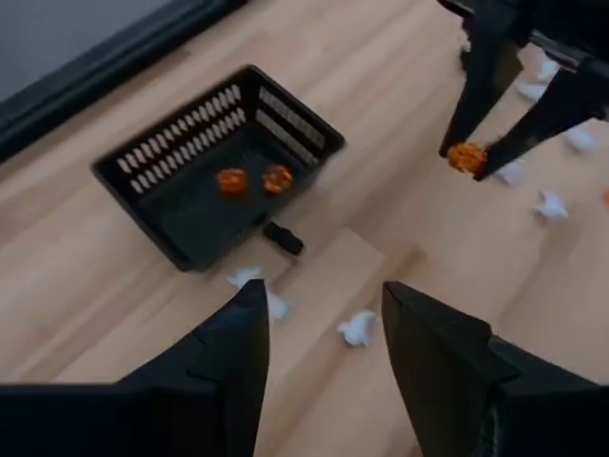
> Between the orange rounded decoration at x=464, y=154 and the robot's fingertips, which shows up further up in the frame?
the orange rounded decoration at x=464, y=154
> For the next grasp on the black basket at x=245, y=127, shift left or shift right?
left
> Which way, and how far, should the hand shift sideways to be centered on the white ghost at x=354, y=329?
0.031 metres to the right
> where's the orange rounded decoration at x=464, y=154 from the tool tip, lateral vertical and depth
0.091 metres to the right / 0.015 metres up / 0.153 metres forward
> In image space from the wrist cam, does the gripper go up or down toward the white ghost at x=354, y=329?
down
